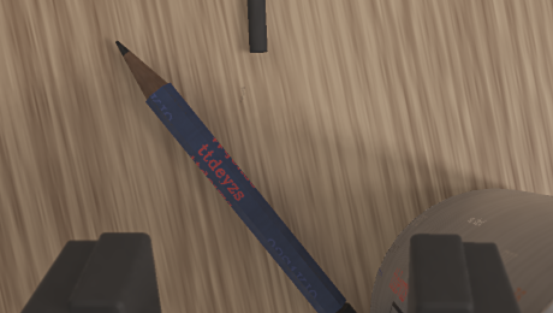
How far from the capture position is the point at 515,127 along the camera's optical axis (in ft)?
0.734

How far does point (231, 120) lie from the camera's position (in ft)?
0.732

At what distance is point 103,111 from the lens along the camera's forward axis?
0.223 meters

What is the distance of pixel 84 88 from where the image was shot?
8.77 inches

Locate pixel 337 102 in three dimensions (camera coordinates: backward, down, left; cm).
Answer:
(-22.3, -1.4, -1.6)

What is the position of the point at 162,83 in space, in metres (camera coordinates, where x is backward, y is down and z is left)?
(-0.217, -0.018, 0.028)

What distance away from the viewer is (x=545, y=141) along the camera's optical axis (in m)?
0.224

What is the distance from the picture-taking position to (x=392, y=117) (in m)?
0.223

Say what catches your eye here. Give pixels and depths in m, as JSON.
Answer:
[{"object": "pencil", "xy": [247, 201], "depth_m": 0.216}]

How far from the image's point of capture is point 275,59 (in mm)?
223

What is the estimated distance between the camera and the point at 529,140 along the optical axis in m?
0.224
